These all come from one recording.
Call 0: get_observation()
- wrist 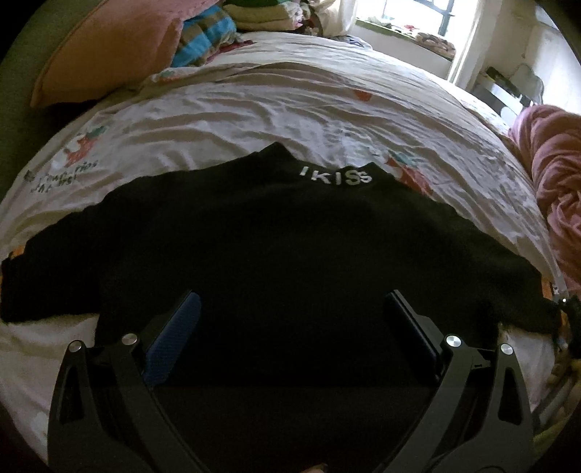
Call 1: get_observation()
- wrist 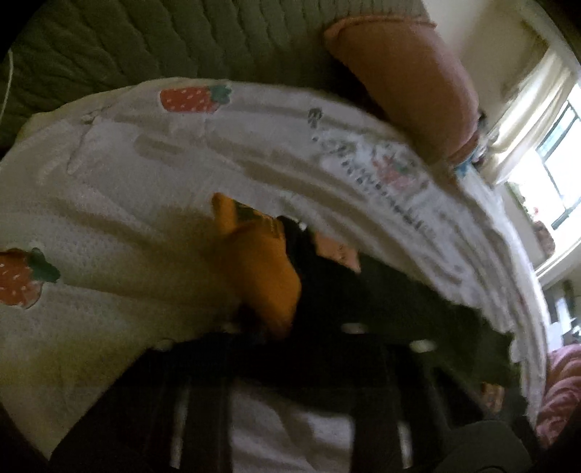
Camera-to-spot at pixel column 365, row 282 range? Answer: 159 mm
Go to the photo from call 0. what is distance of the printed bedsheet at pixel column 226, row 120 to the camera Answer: 314 mm
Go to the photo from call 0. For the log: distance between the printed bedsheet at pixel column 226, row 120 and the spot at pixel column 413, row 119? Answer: 392 mm
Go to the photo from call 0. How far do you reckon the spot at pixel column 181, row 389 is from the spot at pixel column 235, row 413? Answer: 43 mm
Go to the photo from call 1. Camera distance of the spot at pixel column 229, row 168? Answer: 176 mm
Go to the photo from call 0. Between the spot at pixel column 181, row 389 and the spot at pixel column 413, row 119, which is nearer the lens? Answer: the spot at pixel column 181, row 389
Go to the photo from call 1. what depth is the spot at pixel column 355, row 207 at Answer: 212 mm
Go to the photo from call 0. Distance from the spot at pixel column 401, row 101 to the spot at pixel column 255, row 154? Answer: 469 mm
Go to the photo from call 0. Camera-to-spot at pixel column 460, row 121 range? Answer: 506 mm
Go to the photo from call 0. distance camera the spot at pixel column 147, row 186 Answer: 216 mm
